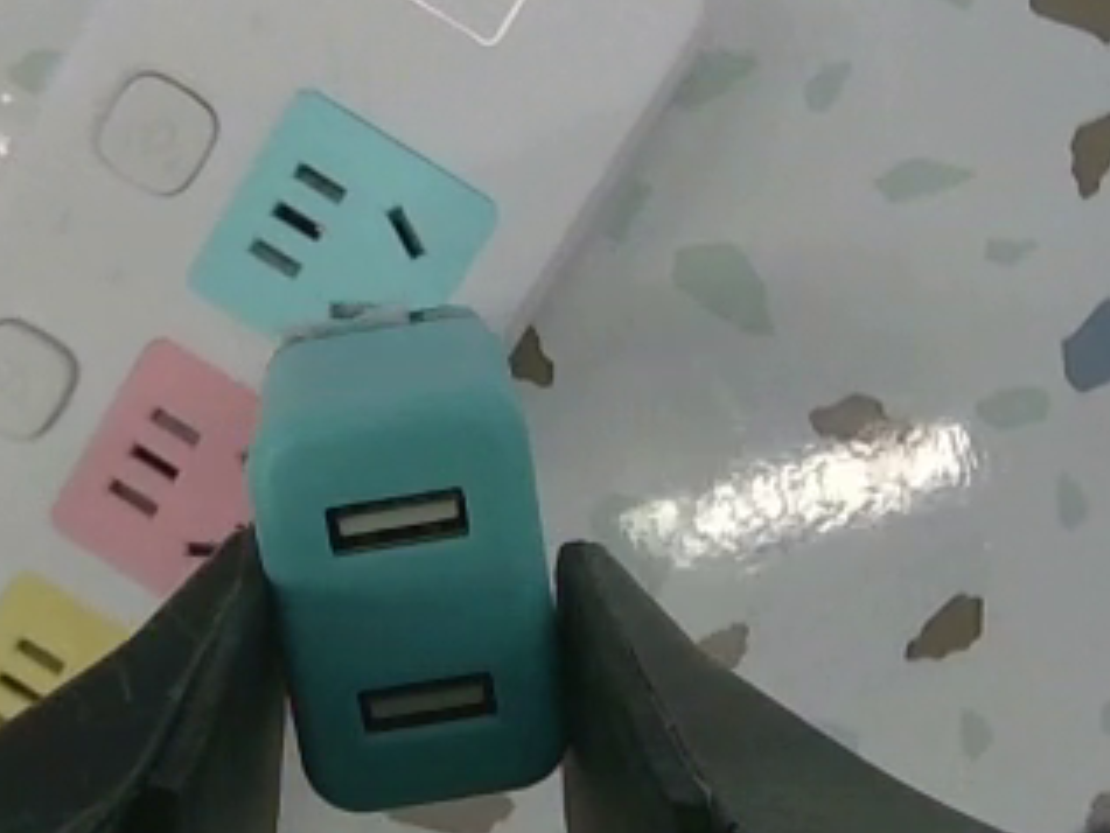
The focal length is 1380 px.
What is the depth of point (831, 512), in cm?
23.1
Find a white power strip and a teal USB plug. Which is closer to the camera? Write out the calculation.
White power strip: pixel (376, 57), depth ≈ 19.4 cm
Teal USB plug: pixel (390, 467), depth ≈ 12.1 cm
Comparison: 12.1 < 19.4
Closer to the camera: teal USB plug
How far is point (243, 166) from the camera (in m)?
0.197
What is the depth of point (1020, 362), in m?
0.226
